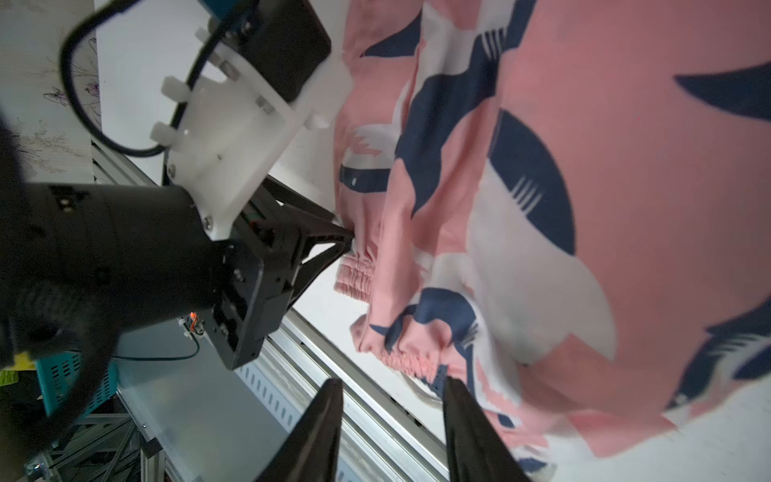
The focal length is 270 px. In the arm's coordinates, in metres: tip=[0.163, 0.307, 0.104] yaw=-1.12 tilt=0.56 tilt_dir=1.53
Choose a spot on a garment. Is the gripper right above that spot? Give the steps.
Garment: at (552, 136)
Going straight down, the gripper lands at: (458, 295)
Gap right in the image ≈ 0.042 m
Gap up in the image ≈ 0.083 m
Image right, in the arm's axes = (cos(yaw), sin(yaw)) = (cos(-1.12), sin(-1.12)) = (0.436, -0.900)
Image up, in the arm's axes = (-sin(yaw), cos(yaw)) = (0.900, 0.436)
Move = gap right * image right + gap up * image up = 0.042 * (0.436, -0.900) + 0.083 * (0.900, 0.436) = (0.093, -0.002) m
New position = tip + move = (0.163, 0.307) + (0.093, -0.002) = (0.256, 0.305) m
Distance to move = sqrt(0.093^2 + (-0.002)^2) = 0.093 m
Lined up (within 0.02 m)? 0.093 >= 0.02, so no
